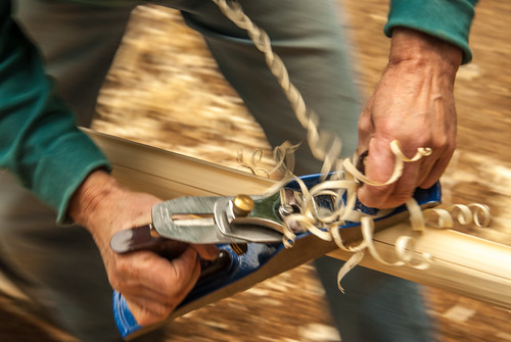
In this image, the depth of the metal blade at <189, 221> is roughly seventy-four centimetres.
A grasp on the metal blade at <189, 221> requires a jaw opening of about four centimetres.
